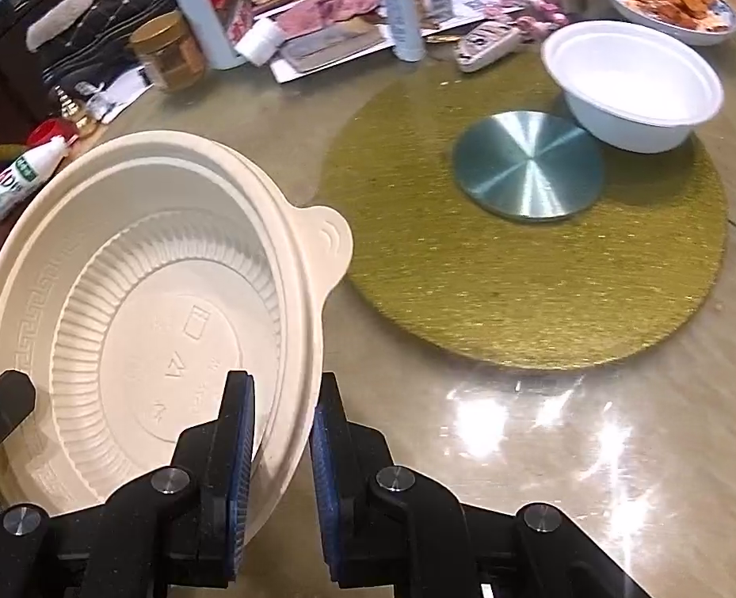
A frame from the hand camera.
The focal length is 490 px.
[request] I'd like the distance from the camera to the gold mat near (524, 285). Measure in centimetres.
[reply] 30.4 centimetres
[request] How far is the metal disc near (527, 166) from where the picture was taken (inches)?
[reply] 13.7 inches
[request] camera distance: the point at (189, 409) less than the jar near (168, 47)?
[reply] Yes
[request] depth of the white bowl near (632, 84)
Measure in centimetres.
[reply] 34.9 centimetres
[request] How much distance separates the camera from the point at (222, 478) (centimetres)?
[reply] 8.2 centimetres
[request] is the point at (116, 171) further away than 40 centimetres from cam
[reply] No
